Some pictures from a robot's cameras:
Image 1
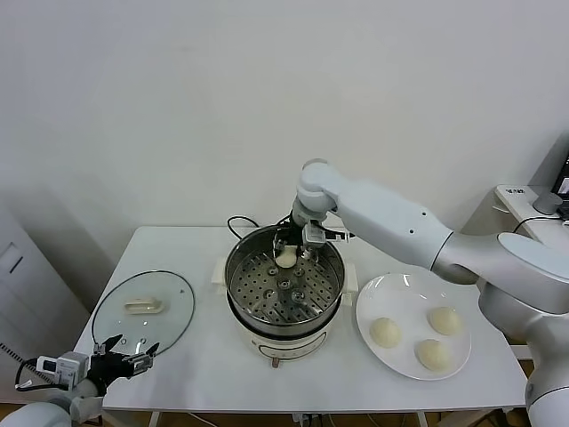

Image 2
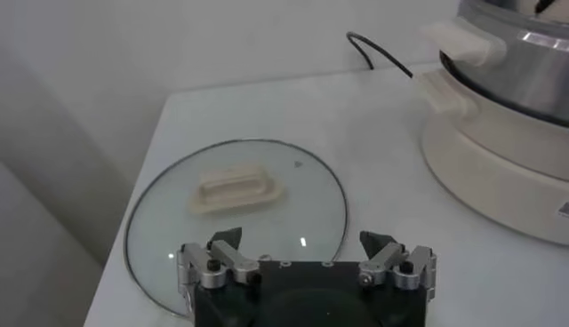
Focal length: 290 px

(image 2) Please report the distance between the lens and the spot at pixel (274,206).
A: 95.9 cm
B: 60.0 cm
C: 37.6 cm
C: 37.6 cm
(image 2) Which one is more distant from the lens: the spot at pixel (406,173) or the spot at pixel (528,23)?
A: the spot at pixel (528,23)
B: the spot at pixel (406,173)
B: the spot at pixel (406,173)
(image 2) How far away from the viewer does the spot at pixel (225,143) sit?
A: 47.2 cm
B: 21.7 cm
A: 47.2 cm
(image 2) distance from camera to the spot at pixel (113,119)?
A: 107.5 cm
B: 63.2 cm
B: 63.2 cm
